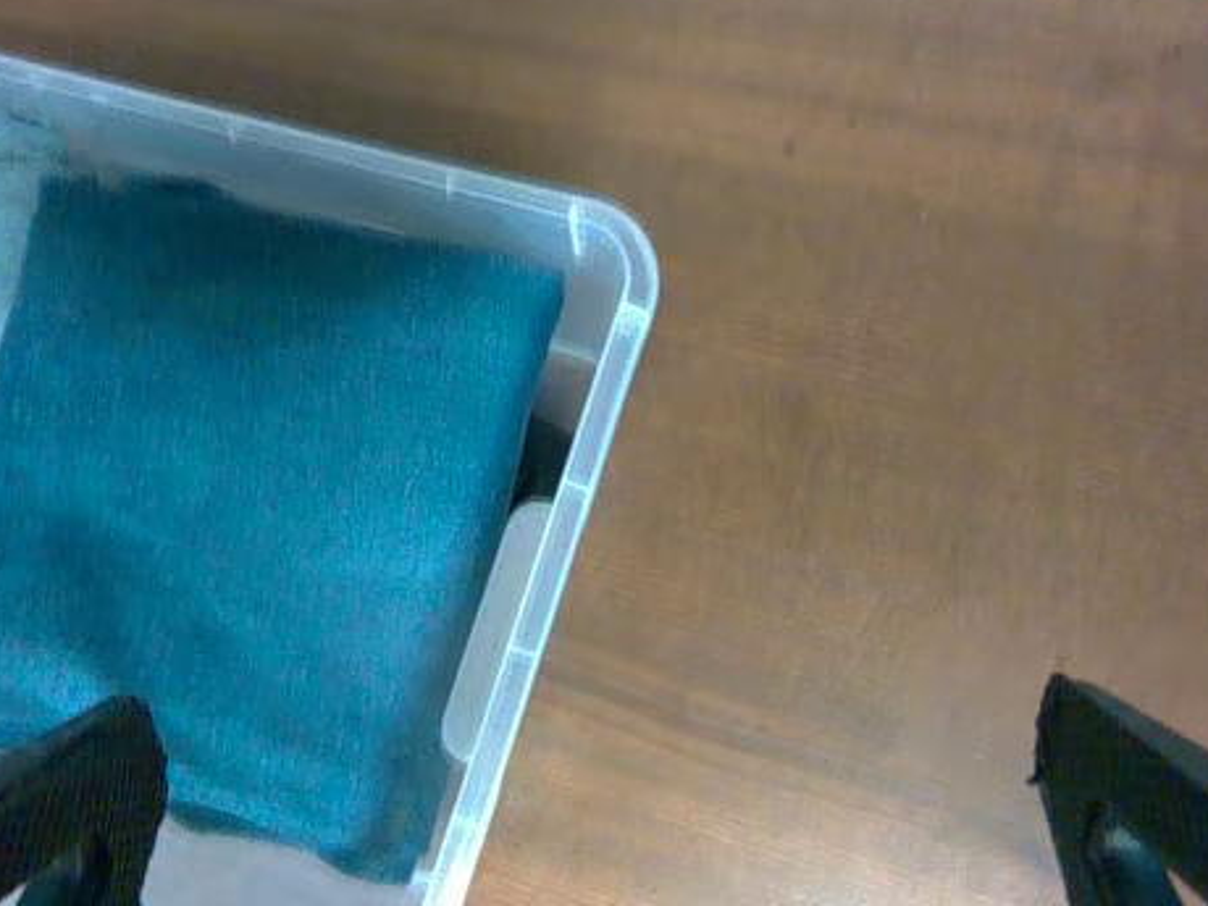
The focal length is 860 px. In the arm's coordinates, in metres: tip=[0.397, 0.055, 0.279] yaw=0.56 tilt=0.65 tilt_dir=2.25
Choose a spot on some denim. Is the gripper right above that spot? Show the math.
Denim: at (232, 497)
Spot straight below the gripper: (627, 649)
Error right in the picture ≈ -0.133 m
Error up in the picture ≈ 0.054 m
Picture right, in the arm's axes = (cos(yaw), sin(yaw)) = (cos(0.56), sin(0.56)) = (0.847, 0.531)
Picture up, in the arm's axes = (-sin(yaw), cos(yaw)) = (-0.531, 0.847)
Move = error right × picture right + error up × picture up = -0.133 × (0.847, 0.531) + 0.054 × (-0.531, 0.847) = (-0.141, -0.025) m
Goal = tip + move = (0.397, 0.055) + (-0.141, -0.025) = (0.256, 0.030) m
Distance to move = √((-0.141)² + (-0.025)²) = 0.143 m
Lined up (within 0.02 m)? 0.143 ≥ 0.02, so no
